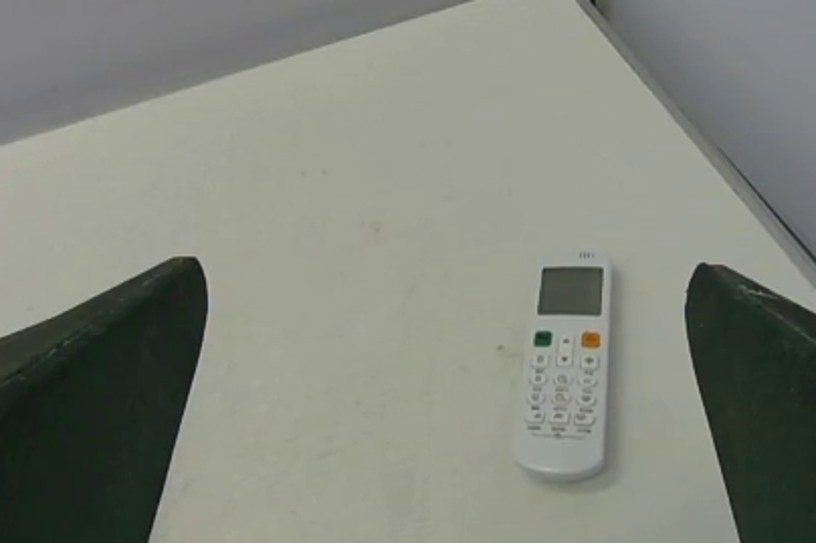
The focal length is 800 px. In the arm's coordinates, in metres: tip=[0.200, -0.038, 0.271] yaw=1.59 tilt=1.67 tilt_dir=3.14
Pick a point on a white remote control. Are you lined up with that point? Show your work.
White remote control: pixel (558, 445)
Going straight down, the gripper lands: below the image
Gap right in the image ~ 0.008 m
Gap up in the image ~ 0.104 m
Image right, in the arm's axes = (cos(yaw), sin(yaw)) = (cos(1.59), sin(1.59)) = (-0.019, 1.000)
Image up, in the arm's axes = (-sin(yaw), cos(yaw)) = (-1.000, -0.019)
Move = gap right * image right + gap up * image up = 0.008 * (-0.019, 1.000) + 0.104 * (-1.000, -0.019) = (-0.104, 0.006) m
Goal = tip + move = (0.200, -0.038) + (-0.104, 0.006) = (0.096, -0.032) m
Distance to move = sqrt((-0.104)**2 + 0.006**2) = 0.104 m
Lined up (within 0.02 m)? 0.104 >= 0.02, so no
